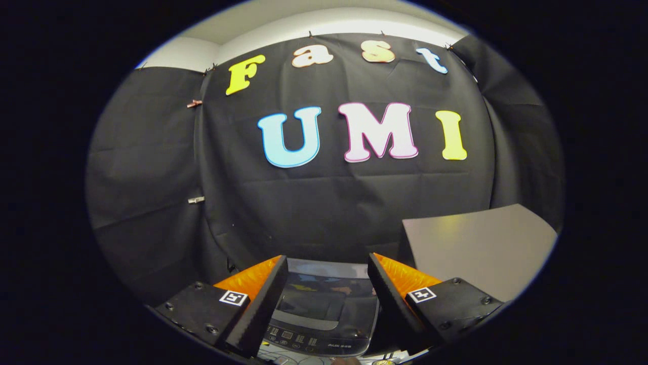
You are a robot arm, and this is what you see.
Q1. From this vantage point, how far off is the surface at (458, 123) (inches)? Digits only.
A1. 23.6

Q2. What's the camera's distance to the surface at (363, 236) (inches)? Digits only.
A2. 30.9

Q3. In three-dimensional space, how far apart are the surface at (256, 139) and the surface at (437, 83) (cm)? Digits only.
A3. 105.6

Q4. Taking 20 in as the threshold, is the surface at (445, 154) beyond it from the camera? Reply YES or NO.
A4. YES

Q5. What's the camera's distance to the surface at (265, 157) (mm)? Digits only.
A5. 760

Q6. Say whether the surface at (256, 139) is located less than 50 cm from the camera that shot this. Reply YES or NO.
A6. NO

